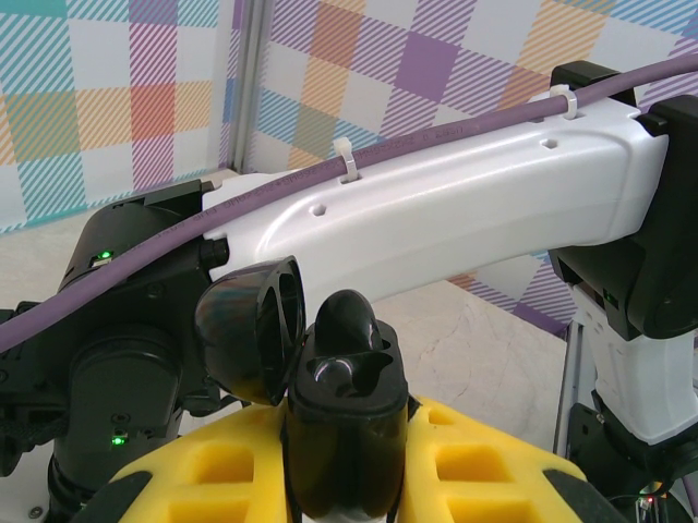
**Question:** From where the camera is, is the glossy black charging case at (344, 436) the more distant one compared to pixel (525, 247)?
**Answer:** no

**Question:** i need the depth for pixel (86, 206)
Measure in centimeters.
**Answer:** 67.6

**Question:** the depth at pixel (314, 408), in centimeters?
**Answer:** 6.3

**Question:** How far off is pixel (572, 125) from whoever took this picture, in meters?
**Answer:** 0.169

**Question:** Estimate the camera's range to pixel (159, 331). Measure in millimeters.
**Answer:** 146

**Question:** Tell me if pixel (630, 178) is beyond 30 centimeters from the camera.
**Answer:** no

